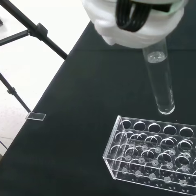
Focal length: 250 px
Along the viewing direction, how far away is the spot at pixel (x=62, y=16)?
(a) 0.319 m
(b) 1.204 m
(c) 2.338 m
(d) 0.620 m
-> (c) 2.338 m
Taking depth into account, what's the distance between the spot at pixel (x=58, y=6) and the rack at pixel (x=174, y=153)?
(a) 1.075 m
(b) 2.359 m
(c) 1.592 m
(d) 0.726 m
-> (b) 2.359 m
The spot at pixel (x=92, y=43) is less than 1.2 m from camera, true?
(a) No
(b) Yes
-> (b) Yes
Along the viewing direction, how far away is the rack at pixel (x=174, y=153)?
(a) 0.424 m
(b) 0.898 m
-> (a) 0.424 m
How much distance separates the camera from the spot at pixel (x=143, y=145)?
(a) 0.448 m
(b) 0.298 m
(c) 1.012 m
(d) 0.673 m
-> (a) 0.448 m
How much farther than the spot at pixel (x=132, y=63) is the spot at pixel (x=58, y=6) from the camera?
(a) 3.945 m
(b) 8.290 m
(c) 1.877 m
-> (c) 1.877 m
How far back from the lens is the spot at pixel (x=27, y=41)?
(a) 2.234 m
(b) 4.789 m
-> (a) 2.234 m
